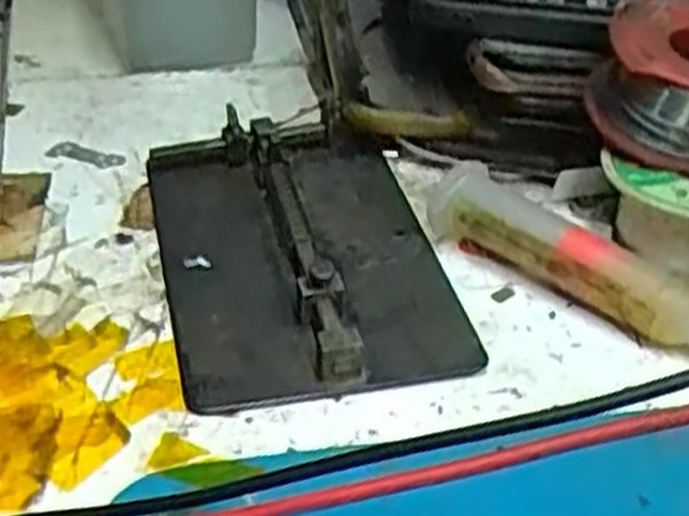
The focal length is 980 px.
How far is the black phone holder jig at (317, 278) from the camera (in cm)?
28.7
